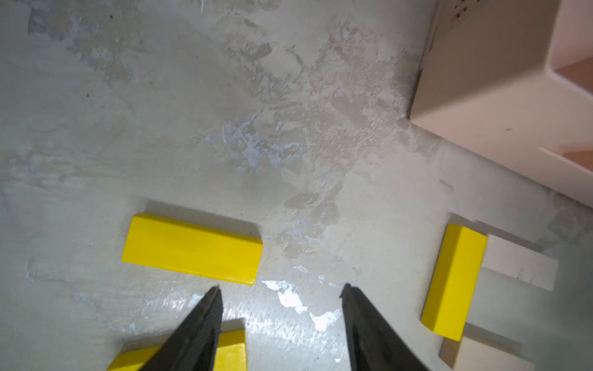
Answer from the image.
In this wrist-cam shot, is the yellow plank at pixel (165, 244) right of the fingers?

No

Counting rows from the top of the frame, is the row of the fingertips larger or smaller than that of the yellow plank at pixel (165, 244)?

Larger

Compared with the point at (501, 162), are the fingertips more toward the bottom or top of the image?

Bottom

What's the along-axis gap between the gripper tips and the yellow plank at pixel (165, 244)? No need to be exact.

5 cm

